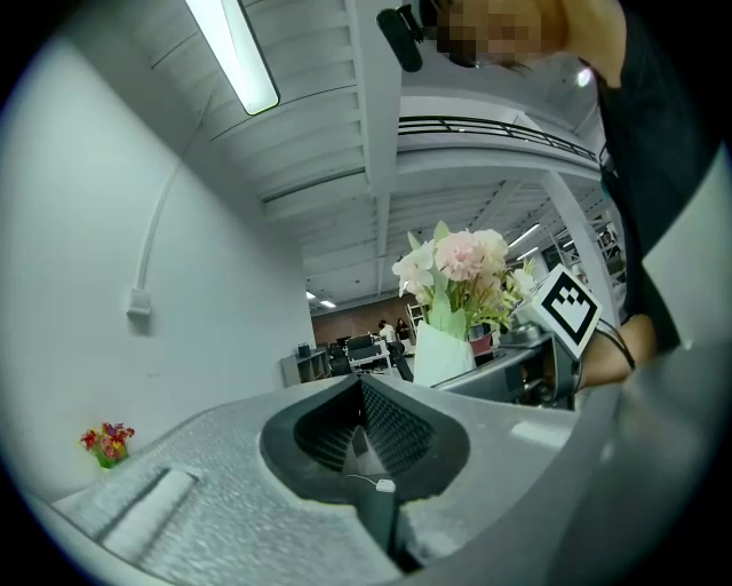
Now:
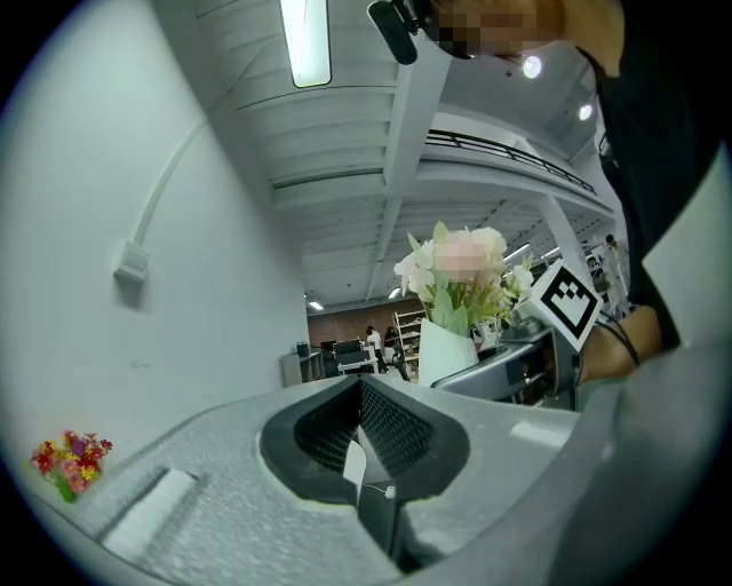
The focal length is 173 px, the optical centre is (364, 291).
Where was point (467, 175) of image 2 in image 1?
[455, 160]
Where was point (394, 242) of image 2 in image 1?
[392, 236]
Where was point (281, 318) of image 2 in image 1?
[281, 323]
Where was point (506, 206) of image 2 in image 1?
[506, 187]
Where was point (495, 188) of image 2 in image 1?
[490, 169]
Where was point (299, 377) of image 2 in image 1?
[297, 378]
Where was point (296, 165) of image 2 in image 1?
[280, 178]
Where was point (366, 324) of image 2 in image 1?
[379, 318]
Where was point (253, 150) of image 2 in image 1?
[237, 173]
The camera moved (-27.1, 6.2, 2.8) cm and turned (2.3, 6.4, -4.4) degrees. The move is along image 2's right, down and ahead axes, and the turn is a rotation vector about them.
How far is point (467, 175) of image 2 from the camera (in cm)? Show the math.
In image 1: (455, 160)
Lens distortion: too large to triangulate
Depth by eye ≈ 158.2 cm
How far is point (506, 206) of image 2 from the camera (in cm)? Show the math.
In image 1: (506, 187)
Lens distortion: too large to triangulate
Depth by eye ≈ 227.5 cm
